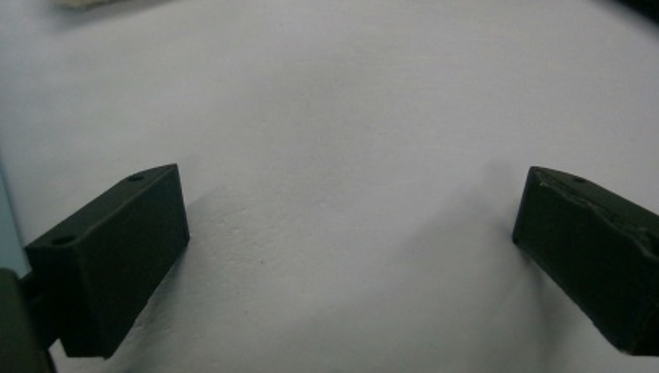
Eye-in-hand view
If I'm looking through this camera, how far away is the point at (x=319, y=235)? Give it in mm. 98
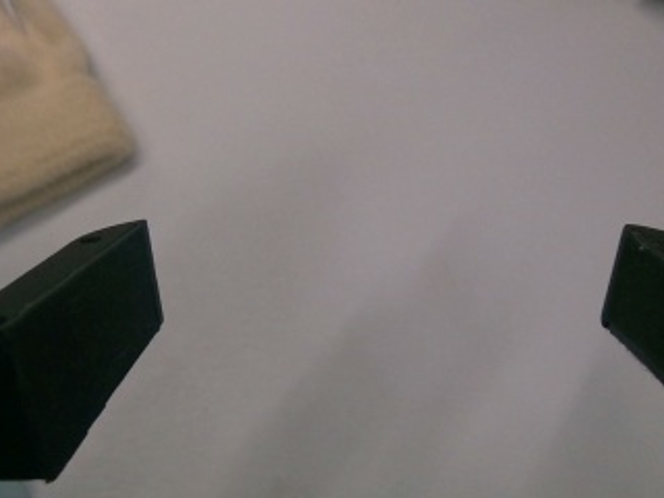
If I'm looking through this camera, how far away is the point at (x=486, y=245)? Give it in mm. 174
